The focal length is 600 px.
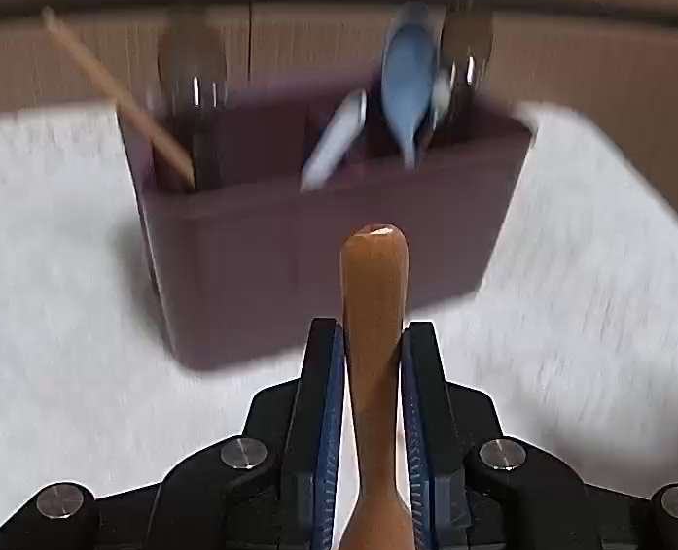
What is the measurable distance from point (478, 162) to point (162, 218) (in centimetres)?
14.0

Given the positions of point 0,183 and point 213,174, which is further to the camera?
point 0,183

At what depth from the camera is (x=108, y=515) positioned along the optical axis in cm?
7.6

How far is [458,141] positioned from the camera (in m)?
0.323

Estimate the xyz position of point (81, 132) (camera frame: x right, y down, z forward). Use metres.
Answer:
(-0.192, -0.099, 0.405)

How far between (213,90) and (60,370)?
0.158 meters

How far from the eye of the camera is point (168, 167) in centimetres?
26.7

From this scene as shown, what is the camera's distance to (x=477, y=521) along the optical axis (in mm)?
75

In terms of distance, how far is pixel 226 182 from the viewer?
0.980ft

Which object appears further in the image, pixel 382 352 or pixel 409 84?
pixel 409 84

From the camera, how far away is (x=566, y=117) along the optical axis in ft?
1.657

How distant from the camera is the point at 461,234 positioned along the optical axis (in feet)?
0.972

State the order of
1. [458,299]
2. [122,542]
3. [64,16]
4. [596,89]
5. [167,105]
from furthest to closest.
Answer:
[596,89] > [64,16] > [458,299] > [167,105] > [122,542]

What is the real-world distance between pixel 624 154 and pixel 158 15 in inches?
19.01

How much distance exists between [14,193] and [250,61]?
201 millimetres

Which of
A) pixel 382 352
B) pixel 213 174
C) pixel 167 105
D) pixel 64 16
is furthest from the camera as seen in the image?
pixel 64 16

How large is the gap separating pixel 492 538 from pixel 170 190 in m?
0.233

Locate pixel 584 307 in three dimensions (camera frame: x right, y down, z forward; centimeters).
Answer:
(14.7, 2.3, 34.1)

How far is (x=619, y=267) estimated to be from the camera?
0.370m

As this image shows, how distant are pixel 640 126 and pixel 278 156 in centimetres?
44.3

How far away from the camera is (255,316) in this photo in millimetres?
270

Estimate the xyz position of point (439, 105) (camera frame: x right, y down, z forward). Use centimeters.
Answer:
(5.4, -9.1, 31.0)
